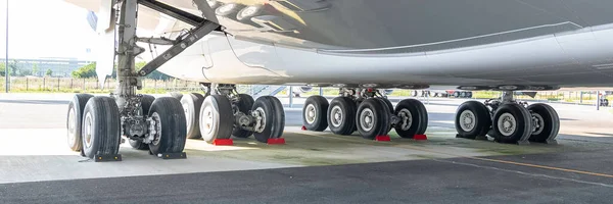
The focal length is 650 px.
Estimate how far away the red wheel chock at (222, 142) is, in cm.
1100.8
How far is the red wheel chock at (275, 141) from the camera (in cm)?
1135.2
